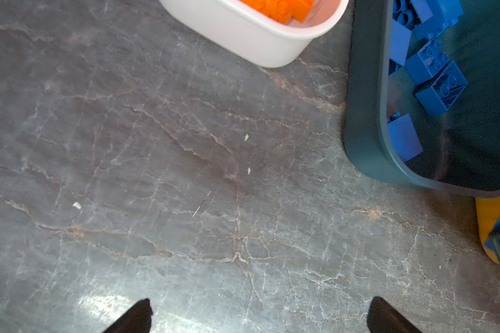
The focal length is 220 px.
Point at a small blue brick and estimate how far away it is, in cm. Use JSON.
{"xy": [439, 91], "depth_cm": 24.1}
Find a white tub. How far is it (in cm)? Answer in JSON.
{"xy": [269, 42], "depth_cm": 16.9}
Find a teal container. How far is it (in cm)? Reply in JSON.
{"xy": [470, 159], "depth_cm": 24.0}
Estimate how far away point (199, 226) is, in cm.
19.1
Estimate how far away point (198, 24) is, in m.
0.178
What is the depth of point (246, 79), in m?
0.210
